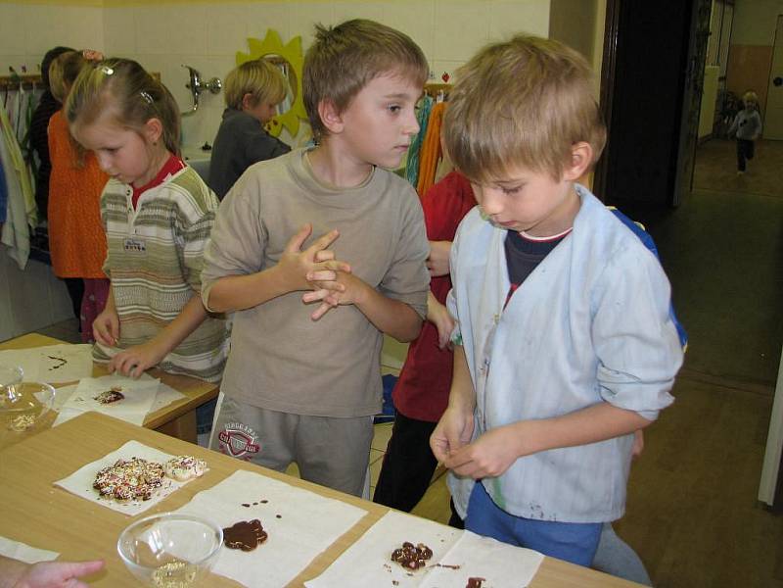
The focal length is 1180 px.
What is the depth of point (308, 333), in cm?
164.0
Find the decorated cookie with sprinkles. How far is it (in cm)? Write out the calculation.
Location: (129, 479)
Opposite edges: (92, 485), (162, 474)
Apparent size = √((162 - 92)² + (485 - 474)²) = 71 px
Actual size ≈ 8.7 cm
Depth = focal length · actual size / apparent size = 1180 · 8.7 / 71 = 144.6 cm
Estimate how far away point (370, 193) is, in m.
1.650
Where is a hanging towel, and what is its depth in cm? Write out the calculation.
Location: (431, 149)
Opposite edges: (422, 195), (439, 102)
Apparent size = √((439 - 422)² + (195 - 102)²) = 95 px
Actual size ≈ 22.6 cm
Depth = focal length · actual size / apparent size = 1180 · 22.6 / 95 = 280.7 cm
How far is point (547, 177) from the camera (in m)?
1.359
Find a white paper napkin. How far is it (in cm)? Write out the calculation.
Location: (123, 453)
Opposite edges: (55, 484), (207, 465)
Apparent size = √((207 - 55)² + (484 - 465)²) = 153 px
Actual size ≈ 19.1 cm
Depth = focal length · actual size / apparent size = 1180 · 19.1 / 153 = 147.3 cm
